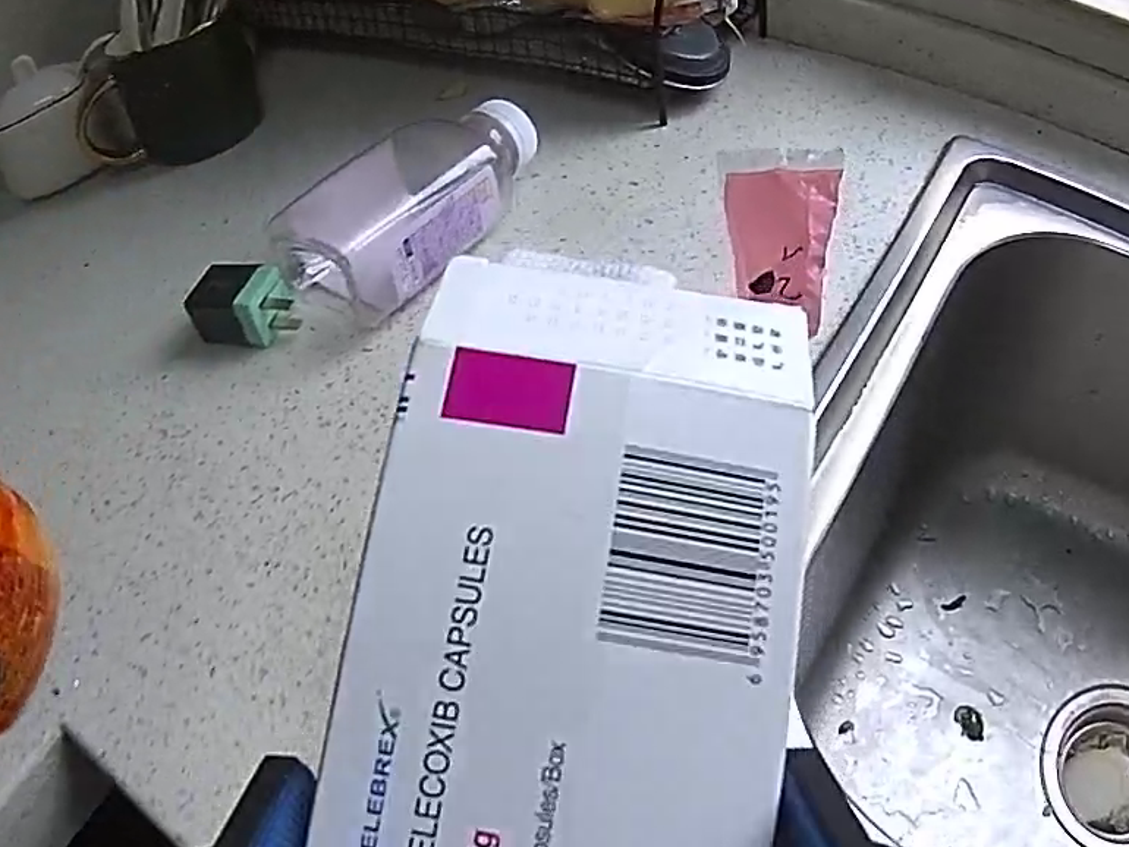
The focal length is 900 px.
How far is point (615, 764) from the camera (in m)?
0.100
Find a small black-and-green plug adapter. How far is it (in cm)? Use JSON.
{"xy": [239, 302], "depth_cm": 36.1}
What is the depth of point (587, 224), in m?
0.404
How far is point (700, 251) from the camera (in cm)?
38.5
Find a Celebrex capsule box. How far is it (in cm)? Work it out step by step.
Pixel: (549, 784)
Edge pixels: (337, 692), (781, 766)
Size in the image = √((781 - 337)² + (766 - 692)²) = 450 px
Actual size ≈ 5.3 cm
Depth = focal length × actual size / size in the image = 900 × 5.3 / 450 = 10.6 cm
